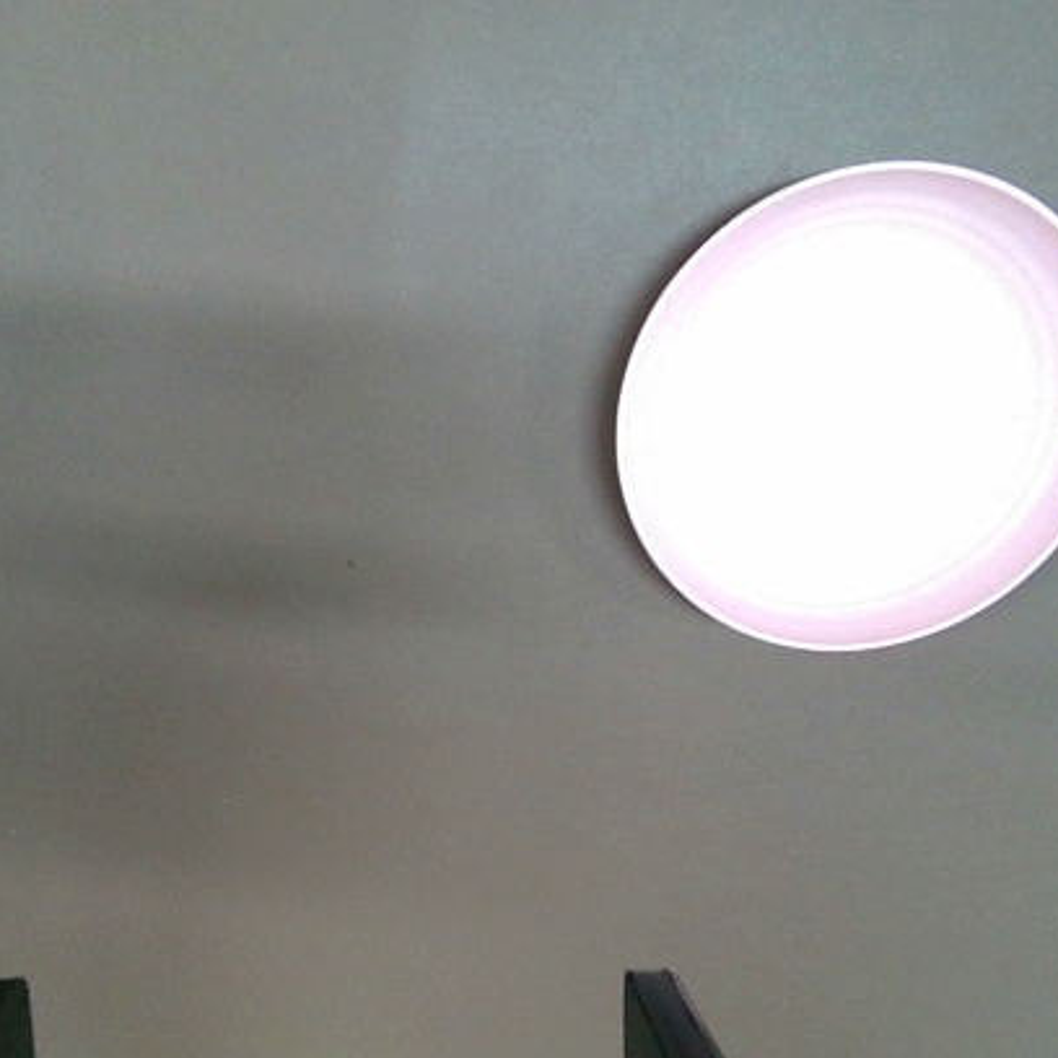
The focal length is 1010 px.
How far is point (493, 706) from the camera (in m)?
0.49
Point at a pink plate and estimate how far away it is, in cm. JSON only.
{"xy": [875, 390], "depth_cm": 41.4}
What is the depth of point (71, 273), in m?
0.44
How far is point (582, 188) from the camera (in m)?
0.41
